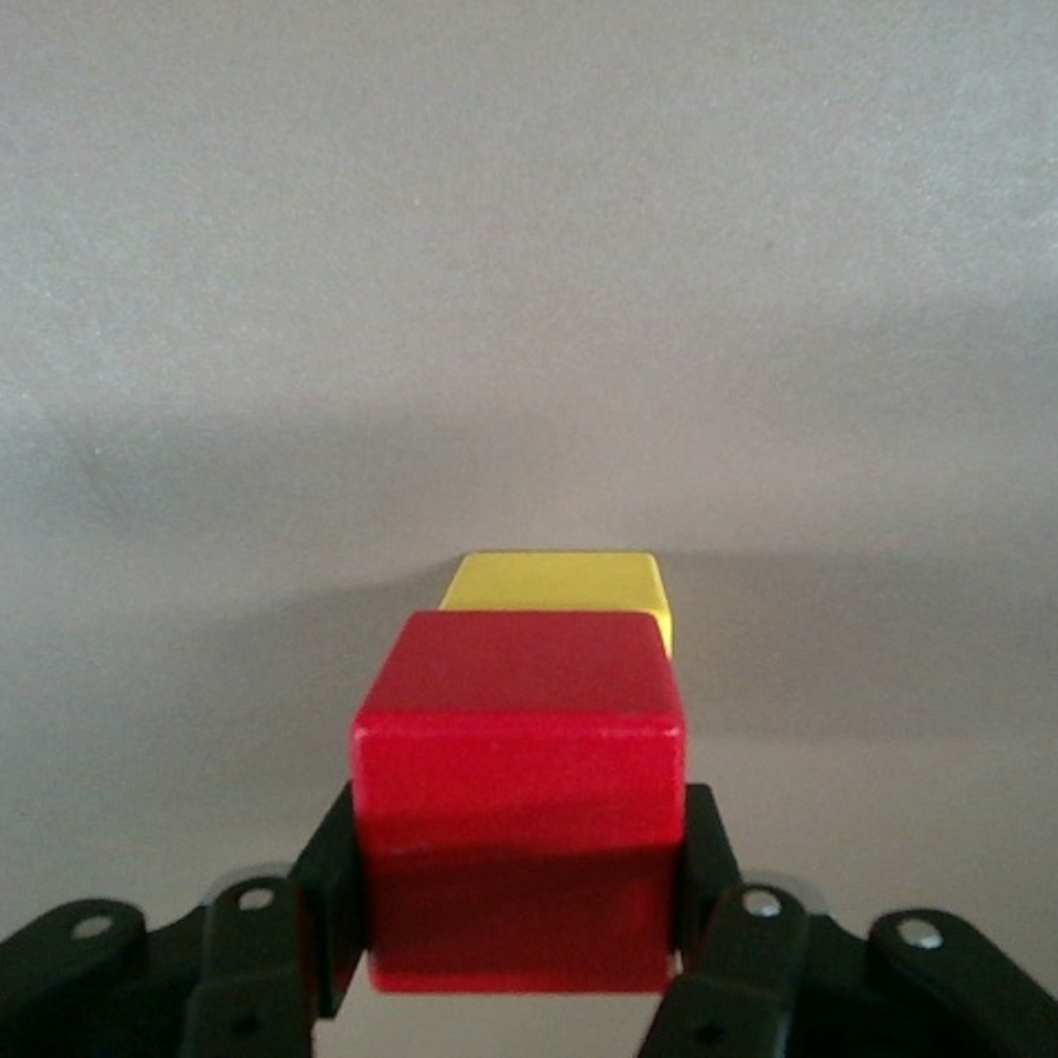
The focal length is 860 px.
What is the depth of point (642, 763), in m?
0.13
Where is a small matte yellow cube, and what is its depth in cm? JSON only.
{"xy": [494, 578], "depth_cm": 20.5}
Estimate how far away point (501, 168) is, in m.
0.21
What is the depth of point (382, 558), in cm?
23.2
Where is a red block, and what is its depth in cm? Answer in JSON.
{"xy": [519, 739], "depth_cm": 13.2}
